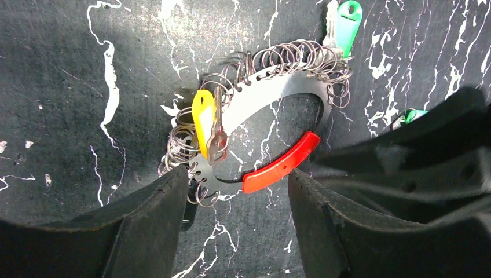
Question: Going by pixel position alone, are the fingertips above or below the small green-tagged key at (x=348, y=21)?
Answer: Below

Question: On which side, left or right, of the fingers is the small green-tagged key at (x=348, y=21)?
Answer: Right

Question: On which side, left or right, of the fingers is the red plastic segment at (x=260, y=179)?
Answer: Right

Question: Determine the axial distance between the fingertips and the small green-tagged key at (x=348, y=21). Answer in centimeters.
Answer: Approx. 11.5 centimeters

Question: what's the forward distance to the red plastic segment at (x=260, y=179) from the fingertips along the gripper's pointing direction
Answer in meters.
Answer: Approx. 0.028 meters

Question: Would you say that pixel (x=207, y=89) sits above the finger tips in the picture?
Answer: Yes

